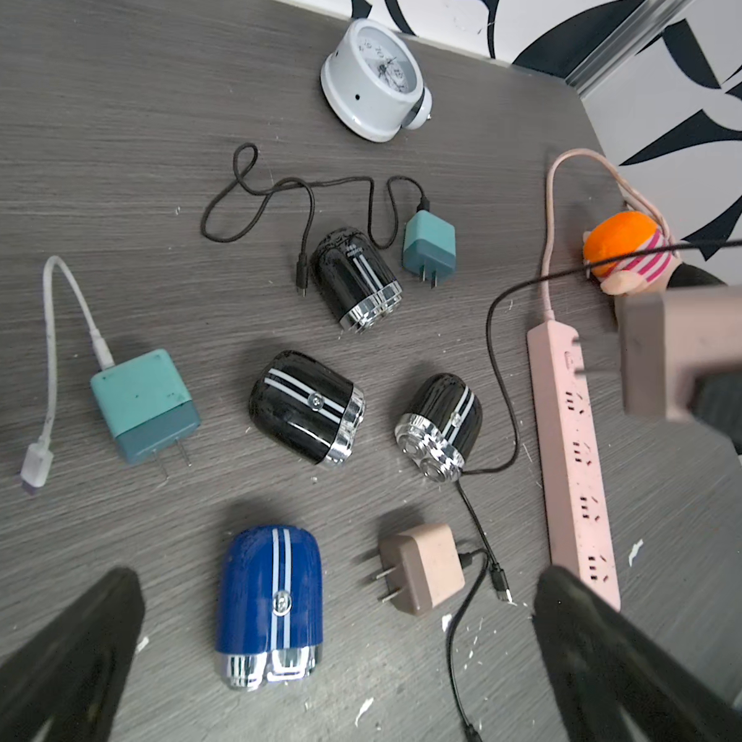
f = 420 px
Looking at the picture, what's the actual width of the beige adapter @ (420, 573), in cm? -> roughly 4.9 cm
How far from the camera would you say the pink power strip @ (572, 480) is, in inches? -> roughly 13.6 in
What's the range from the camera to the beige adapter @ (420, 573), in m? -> roughly 0.258 m
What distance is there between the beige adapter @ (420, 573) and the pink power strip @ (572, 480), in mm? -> roughly 172 mm
